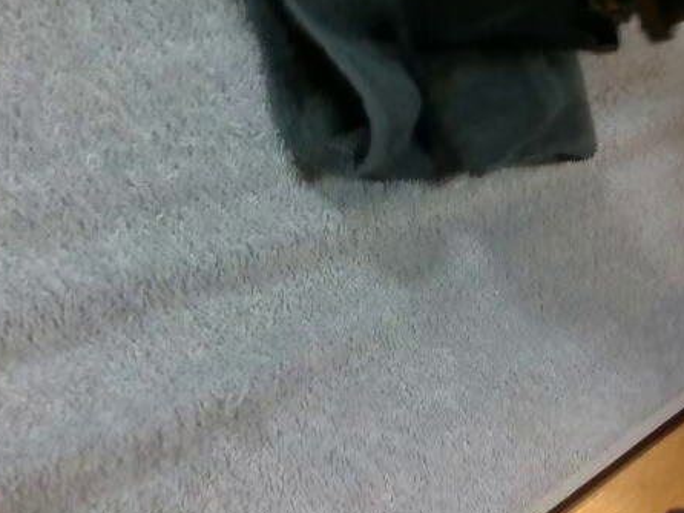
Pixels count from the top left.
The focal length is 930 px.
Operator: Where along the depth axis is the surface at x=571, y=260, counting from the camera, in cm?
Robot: 41.8 centimeters
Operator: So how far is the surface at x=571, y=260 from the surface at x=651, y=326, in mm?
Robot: 61 millimeters
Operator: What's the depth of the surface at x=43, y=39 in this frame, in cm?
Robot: 29.6 centimeters
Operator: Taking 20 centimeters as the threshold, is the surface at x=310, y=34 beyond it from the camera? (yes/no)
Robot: yes
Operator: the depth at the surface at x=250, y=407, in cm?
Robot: 31.2 centimeters
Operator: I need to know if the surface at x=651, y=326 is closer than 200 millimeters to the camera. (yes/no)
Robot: no
